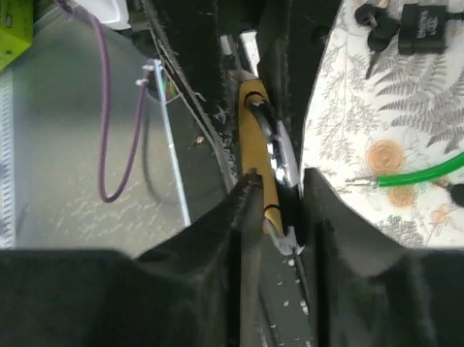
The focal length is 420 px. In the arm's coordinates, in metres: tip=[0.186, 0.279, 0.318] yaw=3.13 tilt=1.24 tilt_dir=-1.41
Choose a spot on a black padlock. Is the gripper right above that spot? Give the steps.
Black padlock: at (421, 37)
Spot straight below the gripper: (282, 173)
Gap right in the image ~ 0.022 m
Gap up in the image ~ 0.197 m
Image right, in the arm's axes = (cos(yaw), sin(yaw)) = (cos(3.13), sin(3.13)) = (-1.000, 0.012)
Image up, in the arm's axes = (-sin(yaw), cos(yaw)) = (-0.012, -1.000)
Move = gap right * image right + gap up * image up = 0.022 * (-1.000, 0.012) + 0.197 * (-0.012, -1.000) = (-0.024, -0.197) m
New position = tip + move = (0.186, 0.279) + (-0.024, -0.197) = (0.162, 0.082) m
Length of the move = sqrt((-0.024)**2 + (-0.197)**2) = 0.198 m
Lined up (within 0.02 m)? 0.198 >= 0.02, so no
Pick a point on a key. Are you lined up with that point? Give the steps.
Key: at (461, 192)
Spot straight below the gripper: (282, 173)
Gap right in the image ~ 0.039 m
Gap up in the image ~ 0.035 m (as if seen from straight overhead; perspective puts the point's pixel below the landing spot)
Image right, in the arm's axes = (cos(yaw), sin(yaw)) = (cos(3.13), sin(3.13)) = (-1.000, 0.012)
Image up, in the arm's axes = (-sin(yaw), cos(yaw)) = (-0.012, -1.000)
Move = gap right * image right + gap up * image up = 0.039 * (-1.000, 0.012) + 0.035 * (-0.012, -1.000) = (-0.039, -0.035) m
New position = tip + move = (0.186, 0.279) + (-0.039, -0.035) = (0.147, 0.244) m
Length of the move = sqrt((-0.039)**2 + (-0.035)**2) = 0.052 m
Lined up (within 0.02 m)? 0.052 >= 0.02, so no
